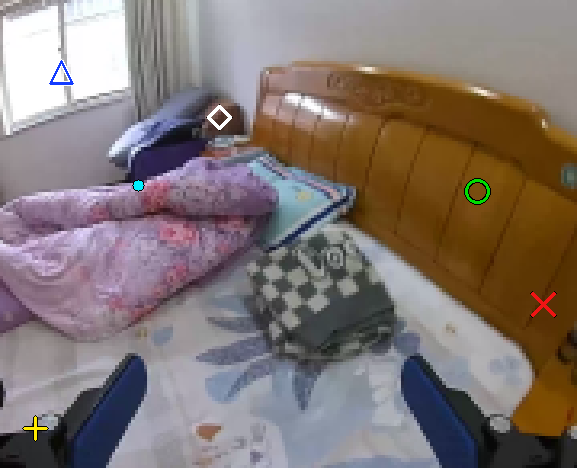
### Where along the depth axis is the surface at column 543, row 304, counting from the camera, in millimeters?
583

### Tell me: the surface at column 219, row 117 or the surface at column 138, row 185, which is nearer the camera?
surface at column 138, row 185

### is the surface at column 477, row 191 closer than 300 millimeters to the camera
No

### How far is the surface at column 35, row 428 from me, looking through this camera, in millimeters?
55

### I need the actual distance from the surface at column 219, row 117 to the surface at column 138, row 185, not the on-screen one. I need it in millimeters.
1456

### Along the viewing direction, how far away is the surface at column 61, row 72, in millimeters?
2170

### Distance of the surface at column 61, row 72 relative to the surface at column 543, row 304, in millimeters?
3644

